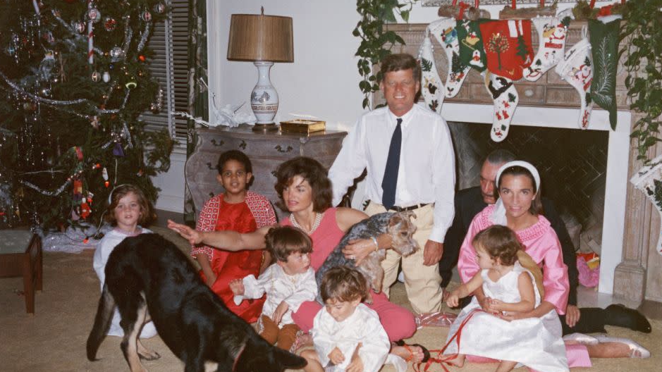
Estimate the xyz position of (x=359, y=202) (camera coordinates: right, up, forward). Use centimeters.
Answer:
(24, -14, 533)

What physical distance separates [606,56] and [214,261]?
2.78 m

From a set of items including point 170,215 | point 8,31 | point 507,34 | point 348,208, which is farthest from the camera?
point 170,215

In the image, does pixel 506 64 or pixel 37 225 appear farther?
pixel 37 225

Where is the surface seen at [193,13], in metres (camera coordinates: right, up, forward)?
(-1.27, 1.60, 5.96)

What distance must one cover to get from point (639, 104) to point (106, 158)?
4.19 meters

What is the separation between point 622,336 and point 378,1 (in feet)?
9.39

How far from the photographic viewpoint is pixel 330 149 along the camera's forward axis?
16.5 feet

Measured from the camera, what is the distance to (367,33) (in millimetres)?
4919

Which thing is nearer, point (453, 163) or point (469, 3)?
point (453, 163)

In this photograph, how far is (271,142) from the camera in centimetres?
489

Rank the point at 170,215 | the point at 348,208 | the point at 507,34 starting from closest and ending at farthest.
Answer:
1. the point at 348,208
2. the point at 507,34
3. the point at 170,215

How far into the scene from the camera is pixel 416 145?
3.74 meters

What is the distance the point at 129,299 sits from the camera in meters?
2.97

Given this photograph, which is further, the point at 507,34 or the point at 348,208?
the point at 507,34

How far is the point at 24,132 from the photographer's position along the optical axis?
524 cm

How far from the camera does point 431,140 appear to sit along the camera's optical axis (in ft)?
12.2

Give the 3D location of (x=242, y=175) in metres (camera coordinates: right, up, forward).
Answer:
(-0.54, 0.06, 3.97)

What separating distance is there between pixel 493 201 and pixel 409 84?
34.3 inches

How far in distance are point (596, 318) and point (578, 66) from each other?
1.61 m

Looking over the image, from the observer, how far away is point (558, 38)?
4.16 meters

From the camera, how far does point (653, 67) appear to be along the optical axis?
3881mm

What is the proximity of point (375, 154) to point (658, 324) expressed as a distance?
1.99 meters
